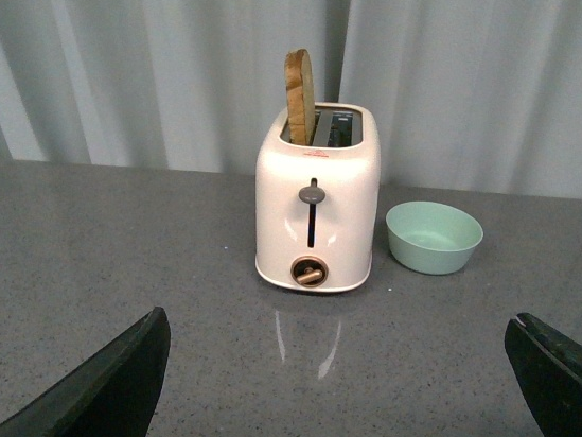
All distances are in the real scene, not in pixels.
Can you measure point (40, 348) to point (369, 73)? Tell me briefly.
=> They're about 55.3 cm apart.
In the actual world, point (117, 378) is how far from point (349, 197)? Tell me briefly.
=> Around 34.3 cm.
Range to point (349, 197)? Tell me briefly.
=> Around 40.3 cm.
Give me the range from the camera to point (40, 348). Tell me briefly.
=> 40.5 cm from the camera.
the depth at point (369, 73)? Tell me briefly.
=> 64.4 cm from the camera.
